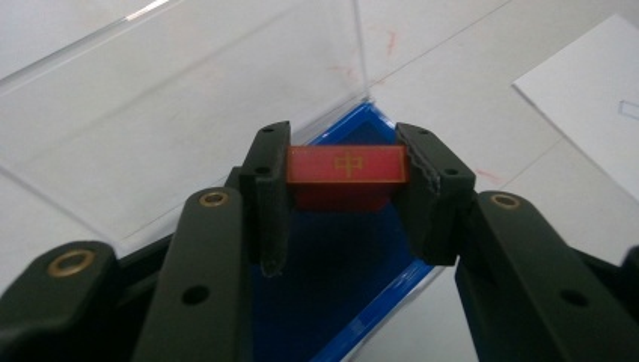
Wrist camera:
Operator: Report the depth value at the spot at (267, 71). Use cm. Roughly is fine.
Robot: About 20 centimeters.
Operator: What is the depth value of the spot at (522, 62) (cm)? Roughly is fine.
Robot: Around 21 centimeters.
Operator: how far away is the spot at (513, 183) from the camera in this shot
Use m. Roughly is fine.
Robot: Depth: 0.18 meters.
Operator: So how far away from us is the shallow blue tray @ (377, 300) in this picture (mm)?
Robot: I'd estimate 138 millimeters.
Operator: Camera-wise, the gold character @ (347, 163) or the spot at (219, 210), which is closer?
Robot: The spot at (219, 210) is closer.
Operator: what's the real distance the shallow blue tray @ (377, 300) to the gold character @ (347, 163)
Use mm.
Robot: approx 69 millimeters
